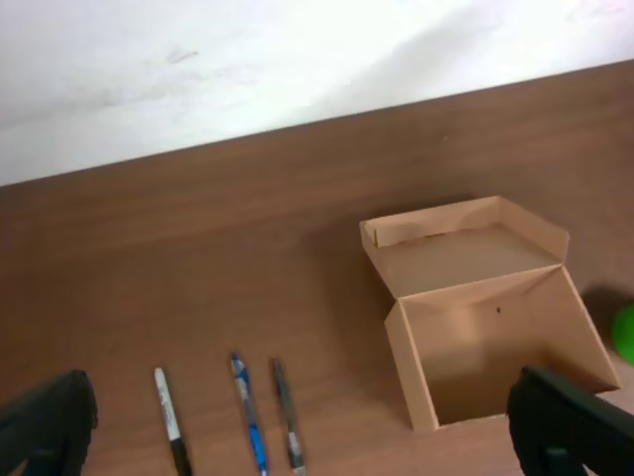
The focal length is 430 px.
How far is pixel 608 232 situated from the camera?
1.971 ft

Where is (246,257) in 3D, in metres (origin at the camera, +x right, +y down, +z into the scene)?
(-0.098, 0.027, 0.596)

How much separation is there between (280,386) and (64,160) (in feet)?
1.522

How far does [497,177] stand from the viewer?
2.105ft

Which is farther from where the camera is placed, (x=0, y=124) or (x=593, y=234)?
(x=593, y=234)

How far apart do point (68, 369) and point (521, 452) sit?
58.5cm

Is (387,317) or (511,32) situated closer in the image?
(387,317)

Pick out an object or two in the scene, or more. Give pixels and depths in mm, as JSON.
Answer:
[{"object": "white wall", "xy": [215, 66], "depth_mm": 550}]

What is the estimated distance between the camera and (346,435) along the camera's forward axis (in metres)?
0.501

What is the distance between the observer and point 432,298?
0.485m

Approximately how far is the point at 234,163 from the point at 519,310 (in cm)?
45.4

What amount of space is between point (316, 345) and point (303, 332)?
0.024 m

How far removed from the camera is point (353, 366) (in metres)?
0.533

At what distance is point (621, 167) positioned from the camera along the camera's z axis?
2.115 feet

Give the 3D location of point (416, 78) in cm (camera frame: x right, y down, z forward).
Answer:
(15.2, -24.3, 65.6)

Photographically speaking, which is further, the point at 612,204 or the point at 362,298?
the point at 612,204

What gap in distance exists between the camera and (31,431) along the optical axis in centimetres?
7.3

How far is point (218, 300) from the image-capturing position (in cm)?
57.1
